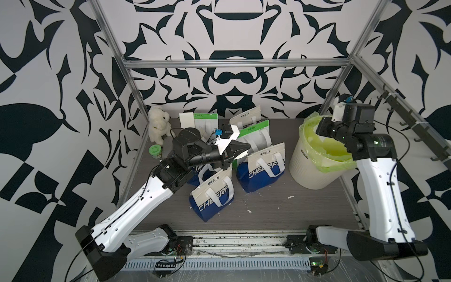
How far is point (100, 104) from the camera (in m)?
0.806
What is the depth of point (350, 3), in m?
0.777
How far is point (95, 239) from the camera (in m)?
0.382
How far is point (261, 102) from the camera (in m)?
1.203
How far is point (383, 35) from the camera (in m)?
0.781
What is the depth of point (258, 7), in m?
0.778
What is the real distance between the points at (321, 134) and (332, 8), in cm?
59.7
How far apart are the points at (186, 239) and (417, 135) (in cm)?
94.4
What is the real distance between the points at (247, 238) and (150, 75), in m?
0.993
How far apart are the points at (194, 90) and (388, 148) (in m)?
0.958
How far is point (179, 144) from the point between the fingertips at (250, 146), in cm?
23.1
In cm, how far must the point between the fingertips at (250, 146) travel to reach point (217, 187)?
23.9
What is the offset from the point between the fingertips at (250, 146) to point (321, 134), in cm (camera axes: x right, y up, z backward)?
24.8, 4.1, -3.8
